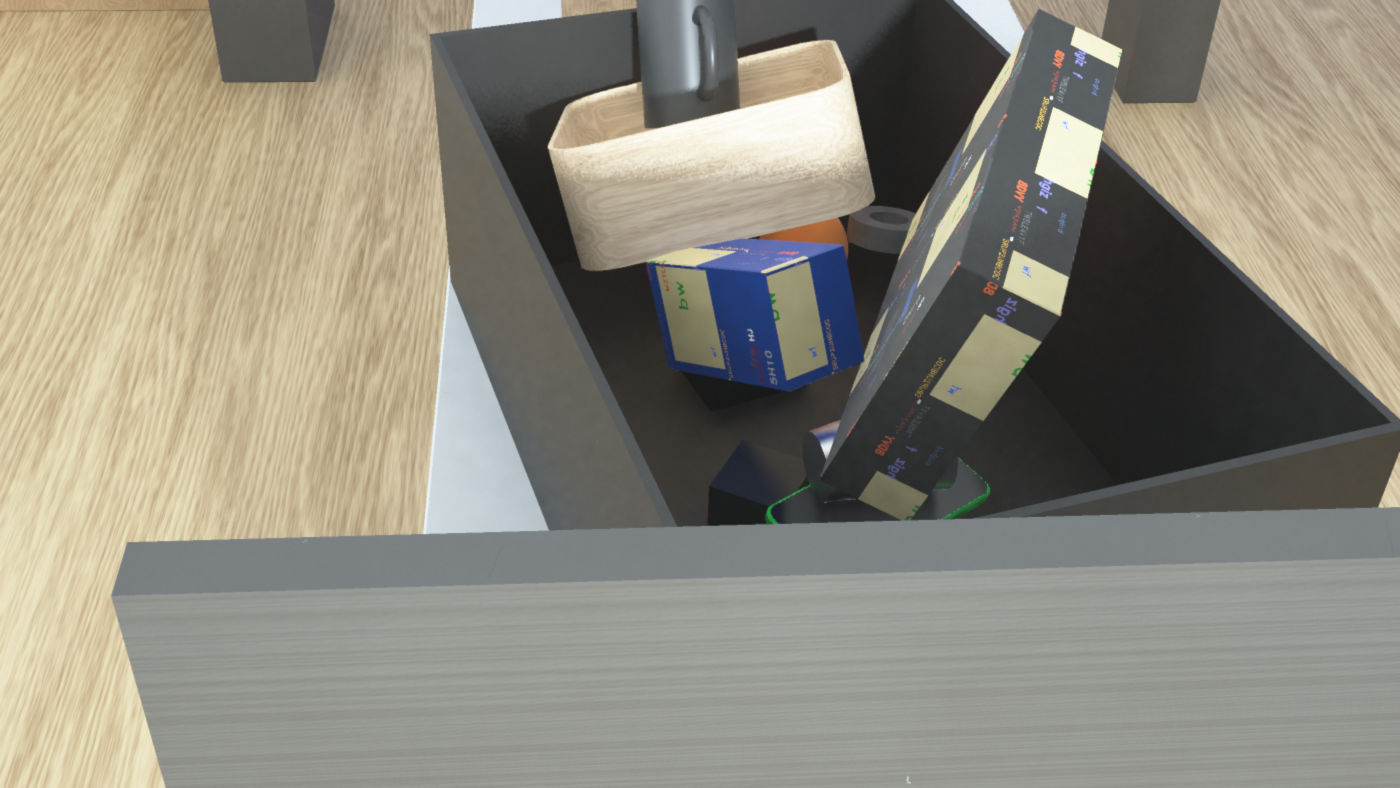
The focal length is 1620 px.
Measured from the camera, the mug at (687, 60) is 116.3 cm away.
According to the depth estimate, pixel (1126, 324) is 109.4 cm from the camera.
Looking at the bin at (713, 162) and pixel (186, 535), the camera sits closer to the bin at (713, 162).
